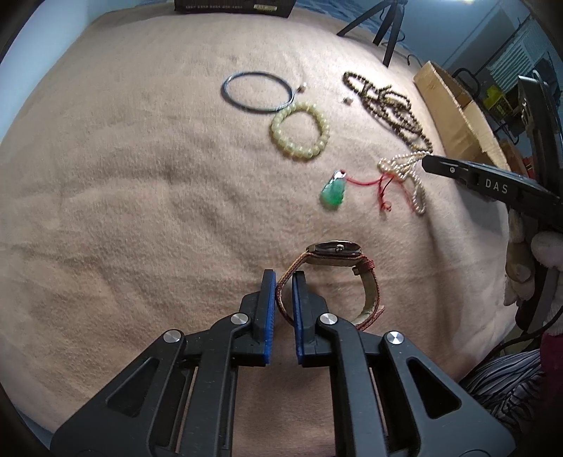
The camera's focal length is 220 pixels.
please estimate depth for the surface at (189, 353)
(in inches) Roughly 2.4 inches from the viewpoint.
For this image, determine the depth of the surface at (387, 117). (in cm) I'd say 21.7 centimeters.
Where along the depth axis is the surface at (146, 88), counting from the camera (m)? Roughly 0.153 meters from the viewpoint.
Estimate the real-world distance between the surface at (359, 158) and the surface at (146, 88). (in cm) Best guess: 21.9 centimeters.
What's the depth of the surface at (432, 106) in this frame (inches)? Its depth is about 10.4 inches.
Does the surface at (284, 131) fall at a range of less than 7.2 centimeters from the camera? No
